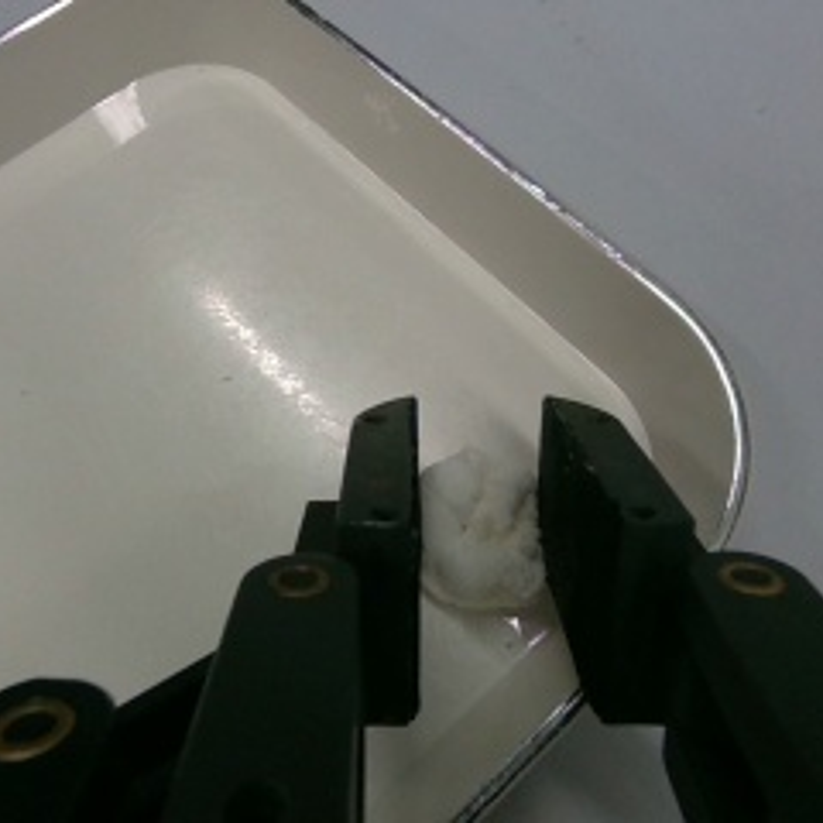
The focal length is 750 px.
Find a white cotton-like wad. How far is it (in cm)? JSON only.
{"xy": [481, 516], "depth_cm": 8.8}
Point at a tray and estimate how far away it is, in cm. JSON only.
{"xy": [66, 300], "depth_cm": 13.3}
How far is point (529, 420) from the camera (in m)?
0.118
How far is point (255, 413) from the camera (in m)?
0.121
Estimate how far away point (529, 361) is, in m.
0.122
